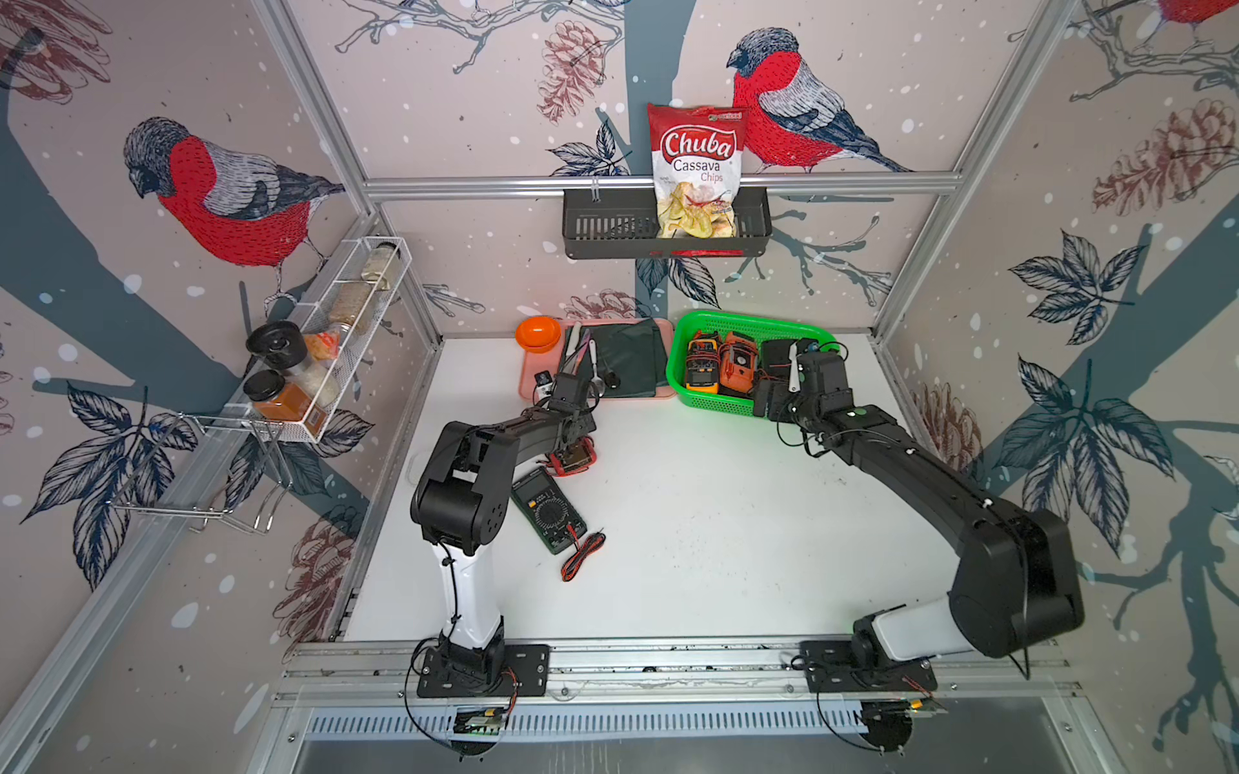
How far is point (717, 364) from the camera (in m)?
1.061
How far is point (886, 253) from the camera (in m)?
1.125
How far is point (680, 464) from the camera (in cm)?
98.0
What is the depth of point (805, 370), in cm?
69.4
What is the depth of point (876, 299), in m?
1.224
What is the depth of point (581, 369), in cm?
115.0
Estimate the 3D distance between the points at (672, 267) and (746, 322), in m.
0.224
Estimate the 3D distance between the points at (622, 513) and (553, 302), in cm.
58.2
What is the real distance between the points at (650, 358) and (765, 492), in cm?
42.0
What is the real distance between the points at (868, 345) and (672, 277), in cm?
54.1
